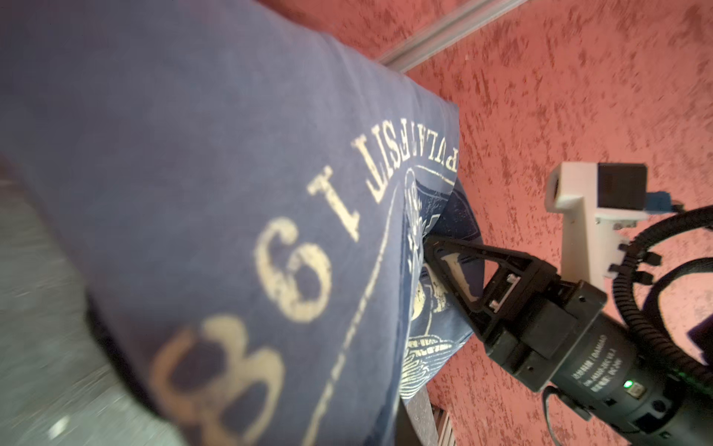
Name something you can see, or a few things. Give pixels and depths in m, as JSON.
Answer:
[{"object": "lit green LED", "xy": [628, 384], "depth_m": 0.146}]

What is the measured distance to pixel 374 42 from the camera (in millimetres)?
431

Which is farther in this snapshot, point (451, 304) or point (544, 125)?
point (544, 125)

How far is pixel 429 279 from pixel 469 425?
1.851 feet

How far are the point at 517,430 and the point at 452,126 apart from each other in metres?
0.625

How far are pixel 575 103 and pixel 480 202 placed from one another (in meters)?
0.191

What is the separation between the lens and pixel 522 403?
496mm

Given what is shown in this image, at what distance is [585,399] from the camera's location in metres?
0.160

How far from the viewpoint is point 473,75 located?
447mm

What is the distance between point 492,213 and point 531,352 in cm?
35.7

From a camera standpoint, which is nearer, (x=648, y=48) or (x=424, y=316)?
(x=424, y=316)

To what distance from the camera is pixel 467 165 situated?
473 millimetres

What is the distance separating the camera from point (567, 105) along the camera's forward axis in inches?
15.33

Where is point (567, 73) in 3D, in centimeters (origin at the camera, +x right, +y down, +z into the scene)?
(32.8, -21.2, 38.2)

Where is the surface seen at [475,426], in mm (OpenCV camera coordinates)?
(272, 428, 557)

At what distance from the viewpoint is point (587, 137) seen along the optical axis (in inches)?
15.06

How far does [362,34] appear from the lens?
0.396 meters

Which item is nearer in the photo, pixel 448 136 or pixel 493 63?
pixel 448 136
